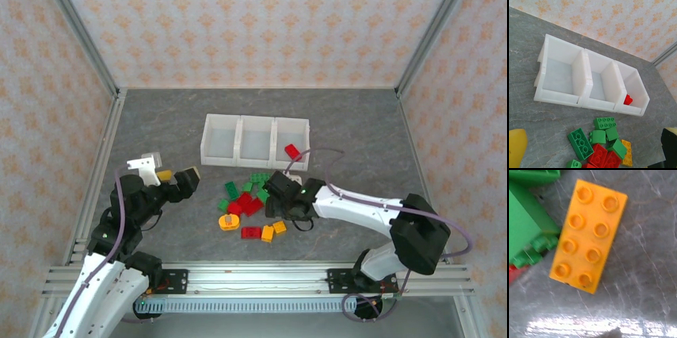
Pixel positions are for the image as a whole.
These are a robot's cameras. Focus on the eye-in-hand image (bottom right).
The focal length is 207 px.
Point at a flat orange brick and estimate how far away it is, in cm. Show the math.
Pixel: (589, 236)
Endpoints: (570, 285), (603, 187)
Size in the image = √((603 − 570)² + (285 − 187)²) = 103 px
Physical size ≈ 6.3 cm
Depth = focal length × physical size ÷ size in the image = 207 × 6.3 ÷ 103 = 12.7 cm
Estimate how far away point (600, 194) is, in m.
0.121
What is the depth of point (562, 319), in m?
0.148
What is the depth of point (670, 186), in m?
0.123
